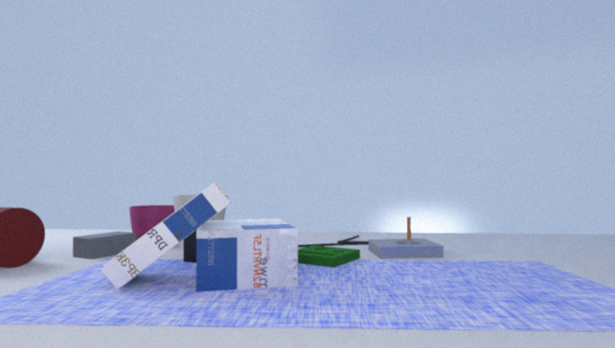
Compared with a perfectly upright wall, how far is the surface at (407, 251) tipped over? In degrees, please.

0°

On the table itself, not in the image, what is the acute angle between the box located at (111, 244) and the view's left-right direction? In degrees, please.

62°

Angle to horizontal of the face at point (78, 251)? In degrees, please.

90°

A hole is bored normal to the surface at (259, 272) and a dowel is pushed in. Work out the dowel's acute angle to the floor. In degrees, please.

0°

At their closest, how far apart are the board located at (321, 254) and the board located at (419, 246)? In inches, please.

1.0 inches

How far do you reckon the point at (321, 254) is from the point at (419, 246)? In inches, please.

5.0 inches

